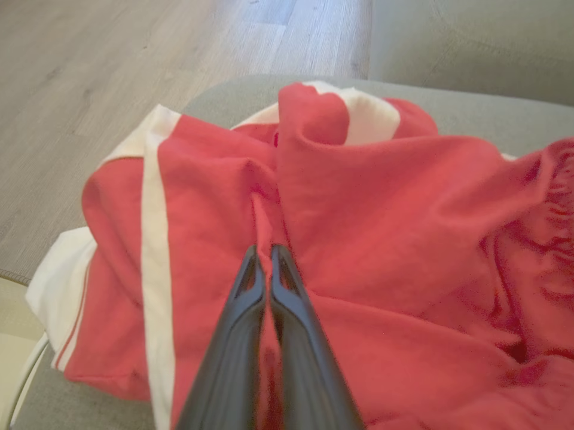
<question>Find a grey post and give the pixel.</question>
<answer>Not visible</answer>
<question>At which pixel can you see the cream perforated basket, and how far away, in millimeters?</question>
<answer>Not in view</answer>
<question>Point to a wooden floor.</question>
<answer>column 2, row 90</answer>
